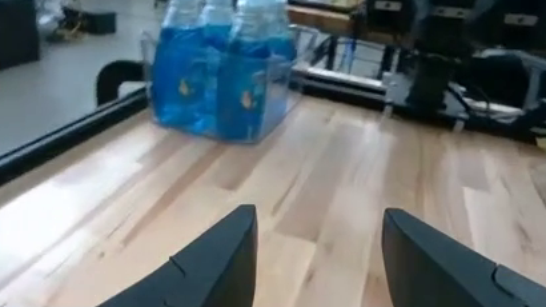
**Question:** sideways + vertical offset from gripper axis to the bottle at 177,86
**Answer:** Left: 143 mm, then down: 42 mm.

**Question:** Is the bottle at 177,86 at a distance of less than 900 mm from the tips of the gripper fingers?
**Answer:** Yes.

